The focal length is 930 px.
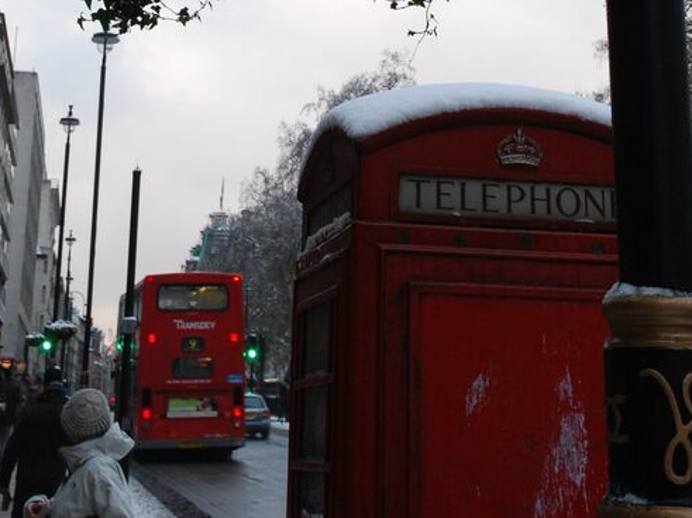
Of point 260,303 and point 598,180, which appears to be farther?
point 260,303

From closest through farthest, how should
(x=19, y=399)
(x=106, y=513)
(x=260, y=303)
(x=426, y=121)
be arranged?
1. (x=106, y=513)
2. (x=426, y=121)
3. (x=19, y=399)
4. (x=260, y=303)

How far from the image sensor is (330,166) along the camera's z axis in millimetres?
5208

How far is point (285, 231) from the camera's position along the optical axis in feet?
144

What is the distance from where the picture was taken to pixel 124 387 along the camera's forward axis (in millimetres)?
17725

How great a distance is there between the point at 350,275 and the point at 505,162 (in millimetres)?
995

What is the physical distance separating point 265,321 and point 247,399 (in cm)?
2552

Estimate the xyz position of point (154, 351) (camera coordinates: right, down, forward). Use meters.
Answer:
(-4.28, 2.06, 20.71)

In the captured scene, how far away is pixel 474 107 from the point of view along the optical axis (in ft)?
15.7

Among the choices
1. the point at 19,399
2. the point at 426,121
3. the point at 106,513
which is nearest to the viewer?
the point at 106,513

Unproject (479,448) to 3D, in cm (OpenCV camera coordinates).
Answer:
(62, 88, 435)

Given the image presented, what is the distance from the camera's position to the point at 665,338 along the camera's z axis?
2.13 metres

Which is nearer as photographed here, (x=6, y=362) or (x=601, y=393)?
(x=601, y=393)

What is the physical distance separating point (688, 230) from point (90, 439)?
2.85 metres

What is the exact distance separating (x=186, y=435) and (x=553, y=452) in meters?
17.5

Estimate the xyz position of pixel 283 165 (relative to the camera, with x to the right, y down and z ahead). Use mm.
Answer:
(-2968, -4486, 44664)

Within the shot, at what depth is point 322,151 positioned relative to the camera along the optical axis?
5358mm

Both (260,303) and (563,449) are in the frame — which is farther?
(260,303)

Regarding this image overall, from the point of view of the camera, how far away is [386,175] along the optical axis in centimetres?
460

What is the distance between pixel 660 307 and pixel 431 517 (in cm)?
241

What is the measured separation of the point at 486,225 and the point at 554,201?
0.39m

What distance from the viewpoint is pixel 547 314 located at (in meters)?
4.51

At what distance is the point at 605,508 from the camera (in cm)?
213
